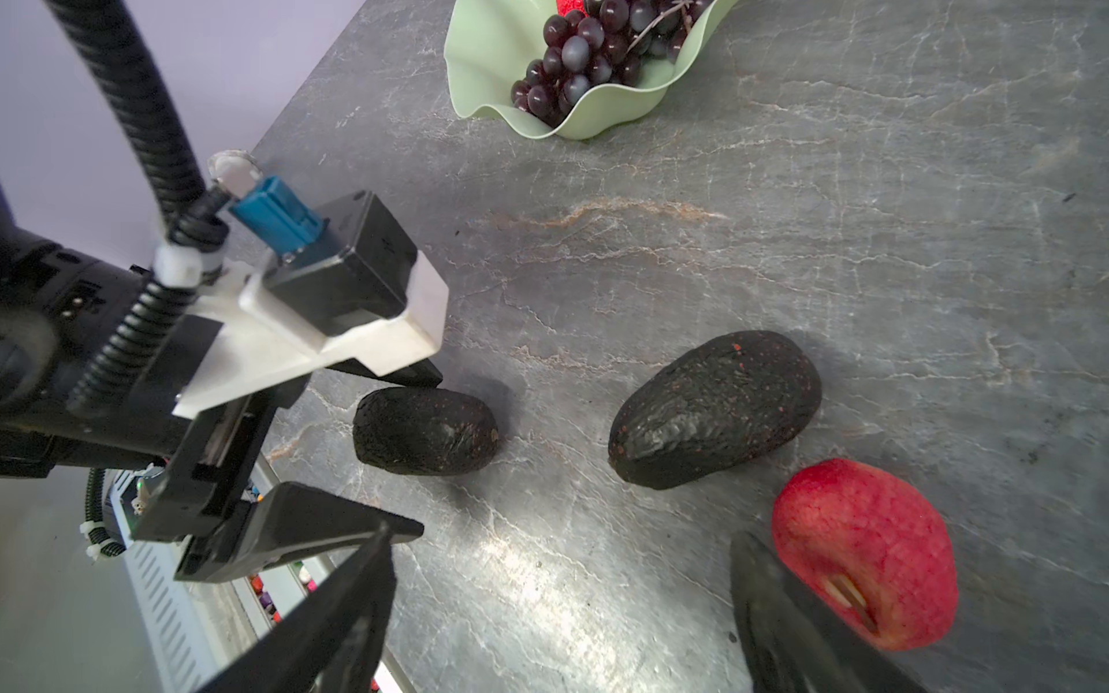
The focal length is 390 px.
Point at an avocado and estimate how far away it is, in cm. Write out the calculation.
Location: (729, 402)
Edge pixels: (610, 463), (809, 360)
Apparent span = sqrt((809 - 610)^2 + (463 - 360)^2) = 224 px
True span: about 9.0 cm
Distance from the camera = focal length * true span / apparent span = 390 * 9.0 / 224 = 15.7 cm
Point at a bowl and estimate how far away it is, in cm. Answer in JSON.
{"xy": [494, 34], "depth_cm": 31.9}
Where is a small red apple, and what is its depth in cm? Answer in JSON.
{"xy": [860, 535], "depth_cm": 12.2}
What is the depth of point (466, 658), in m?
0.20
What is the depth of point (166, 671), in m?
0.27
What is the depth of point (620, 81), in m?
0.27
